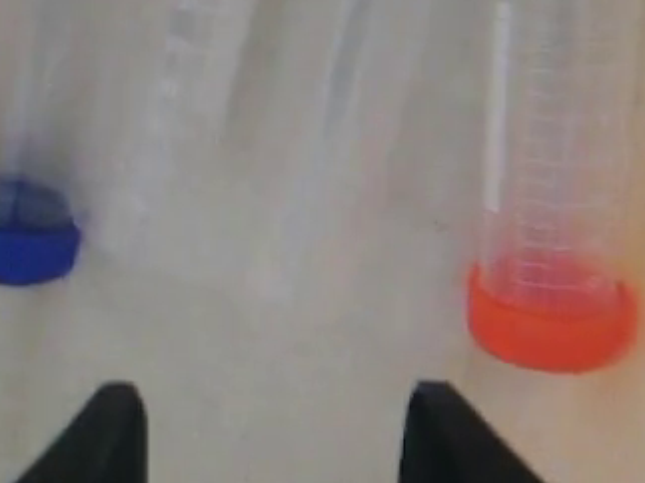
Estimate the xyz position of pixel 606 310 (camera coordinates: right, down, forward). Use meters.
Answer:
(0.062, 0.015, 0.218)

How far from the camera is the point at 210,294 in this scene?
0.248 m

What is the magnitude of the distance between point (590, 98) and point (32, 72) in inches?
4.96

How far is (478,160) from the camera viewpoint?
0.230 m

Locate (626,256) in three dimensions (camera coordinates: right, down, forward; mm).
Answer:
(66, 3, 219)

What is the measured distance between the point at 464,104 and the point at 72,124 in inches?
3.65

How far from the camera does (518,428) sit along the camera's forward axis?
0.834ft

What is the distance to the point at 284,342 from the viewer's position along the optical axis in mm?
252

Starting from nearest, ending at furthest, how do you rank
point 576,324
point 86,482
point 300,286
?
point 86,482, point 576,324, point 300,286

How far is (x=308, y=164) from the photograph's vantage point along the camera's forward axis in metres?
0.234

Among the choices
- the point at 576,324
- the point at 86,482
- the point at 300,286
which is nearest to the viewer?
the point at 86,482

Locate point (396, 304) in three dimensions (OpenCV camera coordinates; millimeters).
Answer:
(18, 16, 245)

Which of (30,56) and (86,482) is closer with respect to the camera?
(86,482)

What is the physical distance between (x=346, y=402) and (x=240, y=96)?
8.4 cm

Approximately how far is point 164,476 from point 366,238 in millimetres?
89

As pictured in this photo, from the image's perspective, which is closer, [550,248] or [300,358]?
[550,248]

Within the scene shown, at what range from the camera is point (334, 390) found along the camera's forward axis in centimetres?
25.6

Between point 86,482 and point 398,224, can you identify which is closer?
point 86,482

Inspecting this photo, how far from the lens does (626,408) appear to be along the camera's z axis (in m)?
0.220

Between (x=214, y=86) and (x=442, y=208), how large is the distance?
6.1cm

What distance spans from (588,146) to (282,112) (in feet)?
0.226

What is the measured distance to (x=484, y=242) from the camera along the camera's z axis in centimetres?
22.3

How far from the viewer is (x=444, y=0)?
0.713 feet
